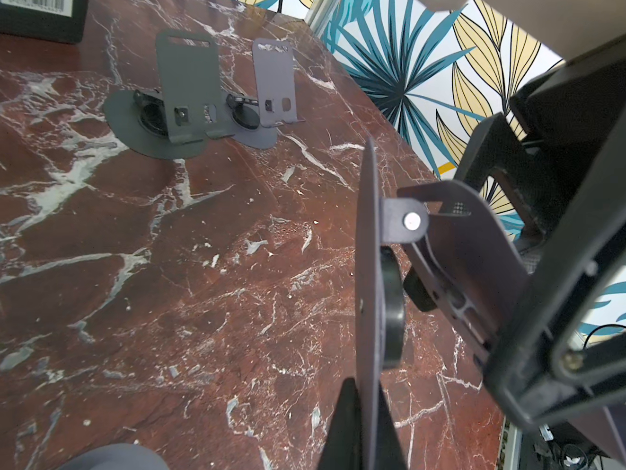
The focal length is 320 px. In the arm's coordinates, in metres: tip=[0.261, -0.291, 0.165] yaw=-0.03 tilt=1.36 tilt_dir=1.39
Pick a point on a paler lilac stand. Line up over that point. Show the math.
Paler lilac stand: at (273, 83)
Going straight down, the gripper lands at: (359, 389)
Gap right in the picture ≈ -0.055 m
Gap up in the picture ≈ 0.306 m
Picture right, in the arm's axes = (cos(yaw), sin(yaw)) = (cos(-0.03), sin(-0.03)) = (1.000, -0.030)
Picture up, in the arm's axes = (-sin(yaw), cos(yaw)) = (0.030, 1.000)
Move = gap right · picture right + gap up · picture up = -0.055 · (1.000, -0.030) + 0.306 · (0.030, 1.000) = (-0.046, 0.308) m
New position = tip + move = (0.261, -0.291) + (-0.046, 0.308) = (0.215, 0.017) m
Length of the move = √((-0.046)² + 0.308²) = 0.311 m
Lined up before moving (within 0.02 m)? 0.311 ≥ 0.02, so no
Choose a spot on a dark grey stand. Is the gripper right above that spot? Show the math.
Dark grey stand: at (186, 88)
Going straight down, the gripper lands at: (359, 389)
Gap right in the picture ≈ -0.114 m
Gap up in the picture ≈ 0.227 m
Picture right, in the arm's axes = (cos(yaw), sin(yaw)) = (cos(-0.03), sin(-0.03)) = (1.000, -0.030)
Picture up, in the arm's axes = (-sin(yaw), cos(yaw)) = (0.030, 1.000)
Move = gap right · picture right + gap up · picture up = -0.114 · (1.000, -0.030) + 0.227 · (0.030, 1.000) = (-0.107, 0.230) m
New position = tip + move = (0.261, -0.291) + (-0.107, 0.230) = (0.154, -0.061) m
Length of the move = √((-0.107)² + 0.230²) = 0.254 m
Lined up (within 0.02 m)? 0.254 ≥ 0.02, so no
